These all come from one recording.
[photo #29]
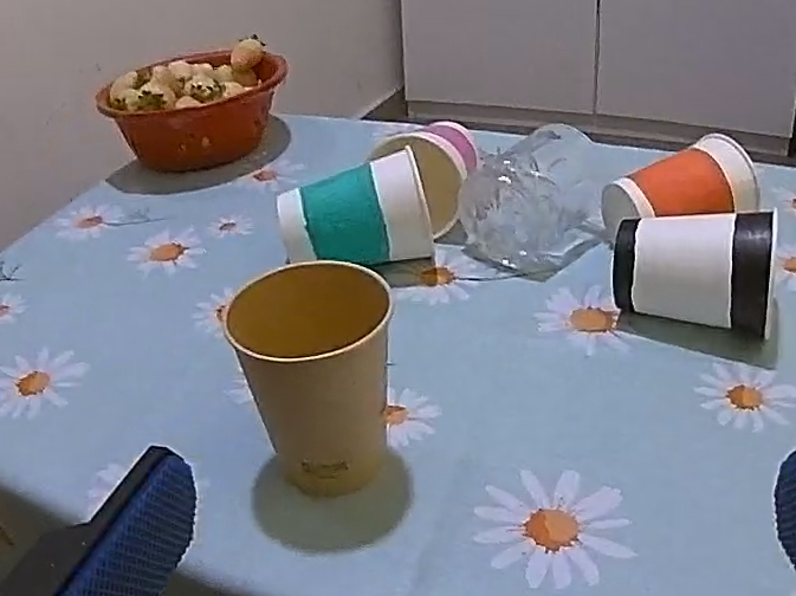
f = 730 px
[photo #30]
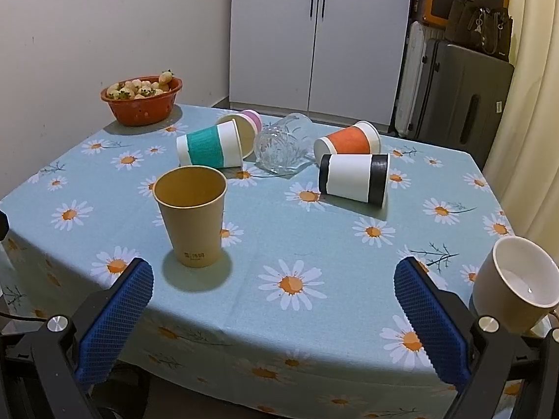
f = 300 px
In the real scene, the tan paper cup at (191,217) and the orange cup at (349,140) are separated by 11 inches, point to point.
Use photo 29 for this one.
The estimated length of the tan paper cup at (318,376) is 4 inches.
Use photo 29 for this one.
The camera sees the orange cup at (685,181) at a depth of 18 inches.
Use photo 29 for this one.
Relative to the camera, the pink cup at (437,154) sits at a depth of 19 inches.
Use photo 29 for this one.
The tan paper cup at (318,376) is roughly 2 inches across.
